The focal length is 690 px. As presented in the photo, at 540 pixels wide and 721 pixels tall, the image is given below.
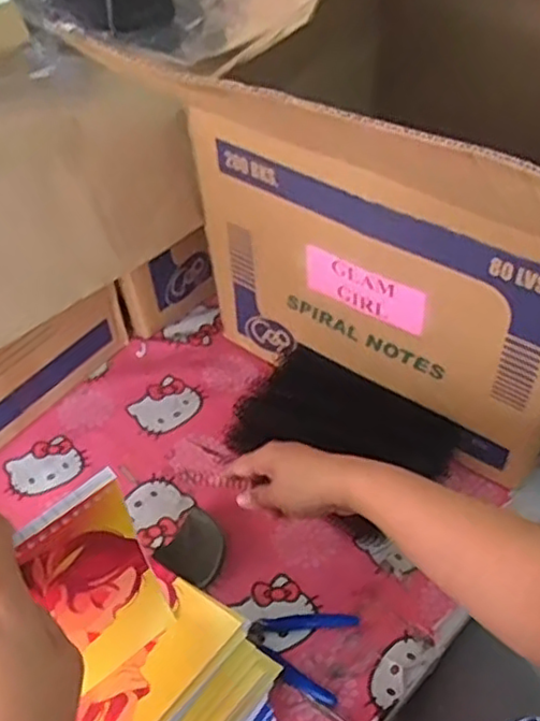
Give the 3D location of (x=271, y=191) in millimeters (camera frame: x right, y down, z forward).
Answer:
(2, -152, 700)

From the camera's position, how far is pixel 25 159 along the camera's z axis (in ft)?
2.138

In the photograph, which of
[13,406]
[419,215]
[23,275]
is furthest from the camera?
[13,406]

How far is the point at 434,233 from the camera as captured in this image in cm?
59.8

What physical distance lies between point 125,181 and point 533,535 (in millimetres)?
500

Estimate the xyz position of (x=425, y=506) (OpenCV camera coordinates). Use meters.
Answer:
(0.116, 0.110, 0.504)

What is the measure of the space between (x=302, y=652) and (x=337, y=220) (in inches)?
15.53

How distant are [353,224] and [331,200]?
1.12 inches

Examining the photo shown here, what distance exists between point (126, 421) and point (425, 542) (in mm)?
424

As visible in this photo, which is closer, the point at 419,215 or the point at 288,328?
the point at 419,215

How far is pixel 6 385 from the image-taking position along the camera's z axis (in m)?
0.751

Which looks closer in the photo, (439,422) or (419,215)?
(419,215)

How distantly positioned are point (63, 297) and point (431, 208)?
34.9cm

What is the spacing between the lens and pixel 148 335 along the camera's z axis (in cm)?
89.8

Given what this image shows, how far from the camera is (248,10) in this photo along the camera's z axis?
101.1cm

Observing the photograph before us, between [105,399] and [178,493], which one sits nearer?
[178,493]

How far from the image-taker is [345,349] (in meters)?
0.755

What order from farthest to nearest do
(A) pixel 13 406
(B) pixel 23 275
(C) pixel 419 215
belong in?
(A) pixel 13 406 → (B) pixel 23 275 → (C) pixel 419 215

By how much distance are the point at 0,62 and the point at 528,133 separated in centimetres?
62.9

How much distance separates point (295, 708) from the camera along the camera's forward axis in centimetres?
55.9

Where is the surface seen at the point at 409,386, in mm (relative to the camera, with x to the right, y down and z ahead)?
(144, 30, 720)

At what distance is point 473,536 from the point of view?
18.62 inches

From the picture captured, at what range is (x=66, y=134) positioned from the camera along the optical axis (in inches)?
26.44
